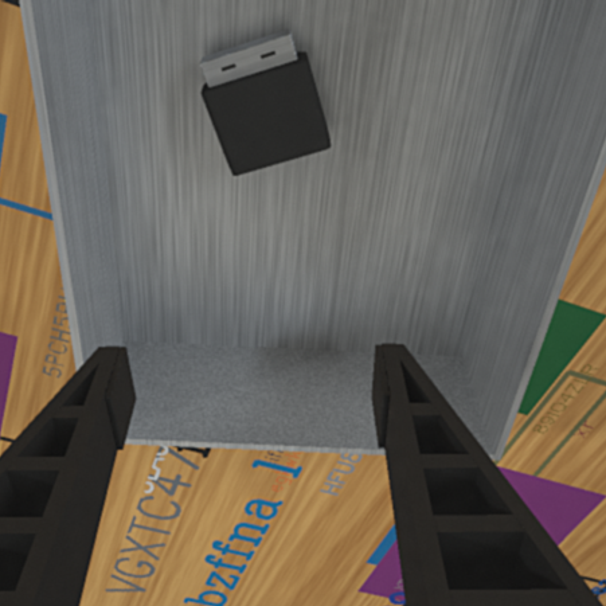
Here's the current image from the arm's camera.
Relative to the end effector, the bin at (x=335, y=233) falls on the right.
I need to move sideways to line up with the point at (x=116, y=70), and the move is 5.4 cm to the left.
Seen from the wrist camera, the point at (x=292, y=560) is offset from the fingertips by 1.2 cm to the right.
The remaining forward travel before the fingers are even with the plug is 12.0 cm.
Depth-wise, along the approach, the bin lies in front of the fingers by 13.3 cm.
